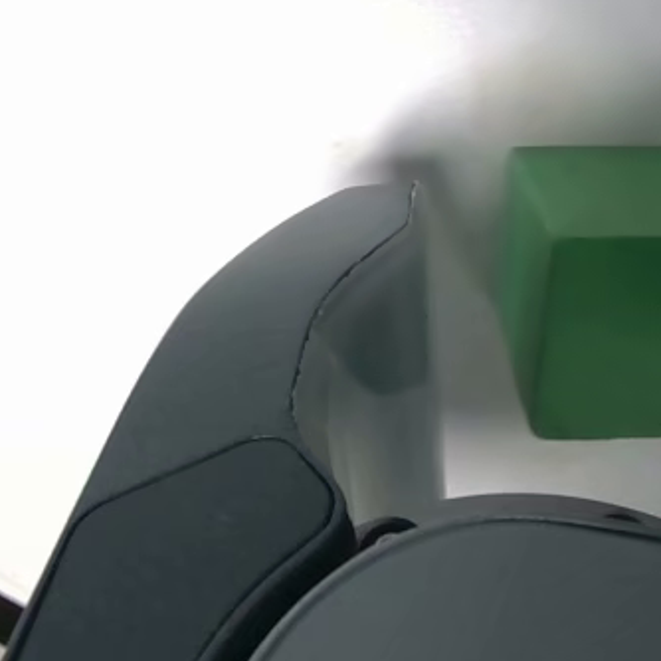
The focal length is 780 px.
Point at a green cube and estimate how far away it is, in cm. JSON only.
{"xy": [648, 289], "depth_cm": 12.0}
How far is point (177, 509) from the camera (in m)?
0.07
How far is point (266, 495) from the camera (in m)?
0.07
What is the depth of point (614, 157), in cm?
14.5
